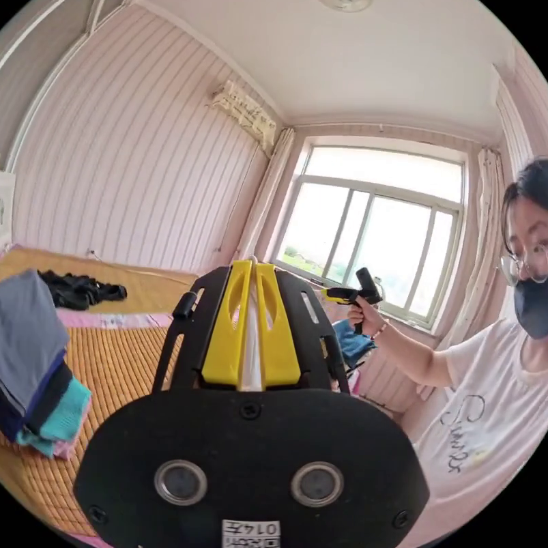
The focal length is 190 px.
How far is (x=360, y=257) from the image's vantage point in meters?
2.33

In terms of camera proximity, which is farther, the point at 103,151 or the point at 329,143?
the point at 329,143

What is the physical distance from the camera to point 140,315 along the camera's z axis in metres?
1.01

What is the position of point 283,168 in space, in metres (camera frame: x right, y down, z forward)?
(0.170, -1.621, 2.717)

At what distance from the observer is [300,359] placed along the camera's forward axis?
0.226 feet

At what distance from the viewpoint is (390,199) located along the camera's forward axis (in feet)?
6.81

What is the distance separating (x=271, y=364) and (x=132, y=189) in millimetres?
2099

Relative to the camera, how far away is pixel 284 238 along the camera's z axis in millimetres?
2996

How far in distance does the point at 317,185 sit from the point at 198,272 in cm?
210.9

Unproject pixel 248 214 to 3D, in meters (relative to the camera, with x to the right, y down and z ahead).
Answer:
(-0.385, -0.891, 2.788)

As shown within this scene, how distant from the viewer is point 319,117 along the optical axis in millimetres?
2238

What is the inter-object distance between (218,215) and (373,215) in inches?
79.24

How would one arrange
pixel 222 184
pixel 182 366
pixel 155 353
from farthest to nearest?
pixel 222 184, pixel 155 353, pixel 182 366

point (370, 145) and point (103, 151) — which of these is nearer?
point (103, 151)

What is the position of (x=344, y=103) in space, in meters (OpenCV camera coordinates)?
(0.950, -2.120, 1.758)

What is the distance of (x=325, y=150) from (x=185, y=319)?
10.705ft

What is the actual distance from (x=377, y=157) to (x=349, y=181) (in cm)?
53.4

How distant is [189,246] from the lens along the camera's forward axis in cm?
214.3

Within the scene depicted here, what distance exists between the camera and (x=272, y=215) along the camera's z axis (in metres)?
2.85

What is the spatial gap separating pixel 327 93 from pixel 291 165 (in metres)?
1.19

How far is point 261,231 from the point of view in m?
2.96

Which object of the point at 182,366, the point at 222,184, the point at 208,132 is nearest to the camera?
the point at 182,366

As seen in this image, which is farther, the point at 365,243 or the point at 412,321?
the point at 365,243
